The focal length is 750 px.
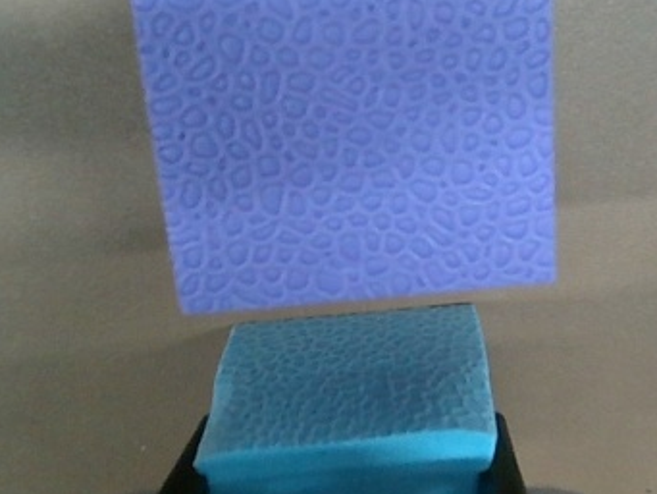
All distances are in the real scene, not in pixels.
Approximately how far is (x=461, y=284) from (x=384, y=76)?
0.034m

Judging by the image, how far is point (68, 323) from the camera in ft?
0.613

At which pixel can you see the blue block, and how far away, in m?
[341,460], 0.132 m

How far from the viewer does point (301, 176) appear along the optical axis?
0.109m

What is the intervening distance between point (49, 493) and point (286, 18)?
0.154 metres

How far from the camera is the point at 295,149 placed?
107 millimetres

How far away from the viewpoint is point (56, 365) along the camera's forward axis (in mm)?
191

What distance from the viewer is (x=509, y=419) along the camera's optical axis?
0.630ft

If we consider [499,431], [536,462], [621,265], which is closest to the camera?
[499,431]

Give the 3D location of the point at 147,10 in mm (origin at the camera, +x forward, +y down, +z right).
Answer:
(102, -32, -25)

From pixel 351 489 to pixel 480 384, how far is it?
3.1 cm

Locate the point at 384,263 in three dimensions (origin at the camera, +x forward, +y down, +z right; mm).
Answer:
(113, 2, 9)

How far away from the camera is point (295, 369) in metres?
0.155

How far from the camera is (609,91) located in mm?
162

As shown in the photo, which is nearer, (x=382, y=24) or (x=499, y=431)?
(x=382, y=24)

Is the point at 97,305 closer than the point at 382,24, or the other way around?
the point at 382,24

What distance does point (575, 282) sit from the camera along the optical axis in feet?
0.584

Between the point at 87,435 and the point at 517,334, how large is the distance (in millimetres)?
110
